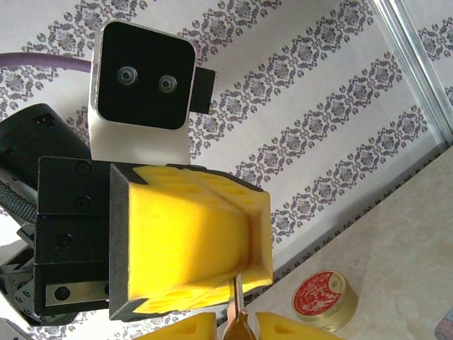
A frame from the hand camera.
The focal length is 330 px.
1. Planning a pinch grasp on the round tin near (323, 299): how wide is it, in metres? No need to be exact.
0.09
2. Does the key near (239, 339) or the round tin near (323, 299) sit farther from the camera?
round tin
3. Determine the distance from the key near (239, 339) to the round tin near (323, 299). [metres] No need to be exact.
0.45
